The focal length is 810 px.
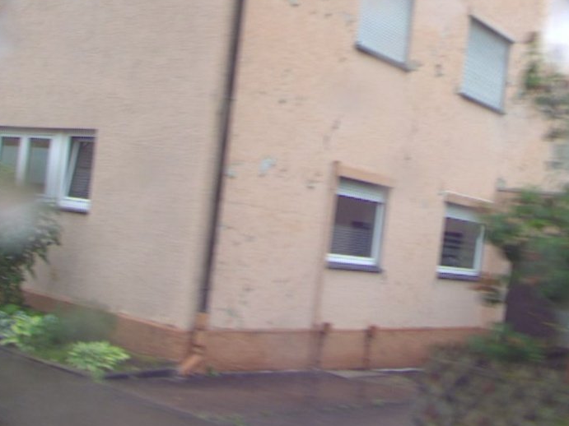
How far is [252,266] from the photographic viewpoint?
938cm

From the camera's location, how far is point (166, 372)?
27.5 ft

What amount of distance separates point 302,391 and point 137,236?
2536 millimetres

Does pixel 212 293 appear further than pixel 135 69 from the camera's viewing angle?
No

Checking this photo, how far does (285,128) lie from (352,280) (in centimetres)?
236

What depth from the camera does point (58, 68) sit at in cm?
1069

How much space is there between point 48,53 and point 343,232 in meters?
4.46

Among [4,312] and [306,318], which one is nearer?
[4,312]

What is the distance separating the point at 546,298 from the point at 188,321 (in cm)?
387

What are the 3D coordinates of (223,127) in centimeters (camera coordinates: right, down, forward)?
(-63, -86, 872)

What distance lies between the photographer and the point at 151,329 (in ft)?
29.3

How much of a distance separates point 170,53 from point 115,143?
1.28m

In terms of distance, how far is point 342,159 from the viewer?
10409mm

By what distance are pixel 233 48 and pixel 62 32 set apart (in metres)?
3.06

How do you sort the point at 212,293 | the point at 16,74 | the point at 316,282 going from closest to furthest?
the point at 212,293, the point at 316,282, the point at 16,74

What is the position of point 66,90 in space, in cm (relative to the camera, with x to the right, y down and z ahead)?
(-273, -148, 1049)

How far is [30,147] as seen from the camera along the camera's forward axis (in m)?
11.2

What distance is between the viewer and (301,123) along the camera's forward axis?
973 cm

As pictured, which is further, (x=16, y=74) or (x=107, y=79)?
(x=16, y=74)

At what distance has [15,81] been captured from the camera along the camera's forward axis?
1130cm

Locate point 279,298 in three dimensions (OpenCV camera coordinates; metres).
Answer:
(-0.05, 0.99, 9.73)

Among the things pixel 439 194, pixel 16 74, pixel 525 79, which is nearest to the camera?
pixel 525 79

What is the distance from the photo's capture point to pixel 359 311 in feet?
36.0
